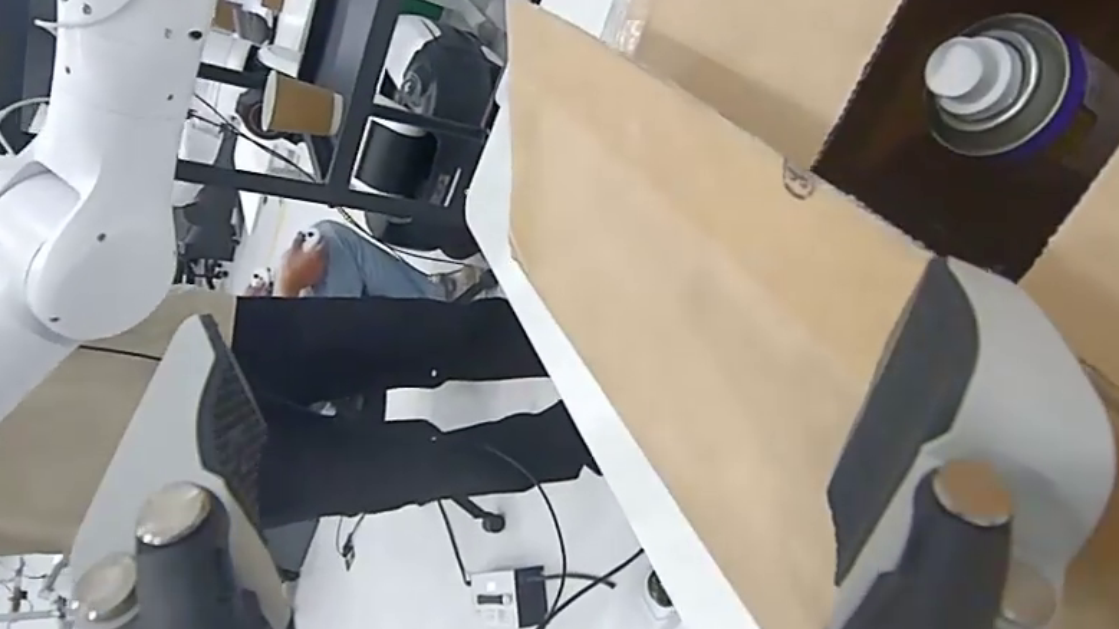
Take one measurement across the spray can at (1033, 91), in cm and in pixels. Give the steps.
Actual size ≈ 3.8 cm
Opposite edges: (1024, 158), (1044, 22)
Apparent size = √((1044 − 1024)² + (158 − 22)²) = 137 px
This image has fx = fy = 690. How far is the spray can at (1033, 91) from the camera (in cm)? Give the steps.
Depth = focal length × actual size / apparent size = 690 × 3.8 / 137 = 19.1 cm
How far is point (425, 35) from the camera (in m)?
1.459
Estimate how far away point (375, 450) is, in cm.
101.5
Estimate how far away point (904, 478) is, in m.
0.079
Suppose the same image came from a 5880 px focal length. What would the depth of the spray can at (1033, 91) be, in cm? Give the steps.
Depth = focal length × actual size / apparent size = 5880 × 3.8 / 137 = 163.1 cm
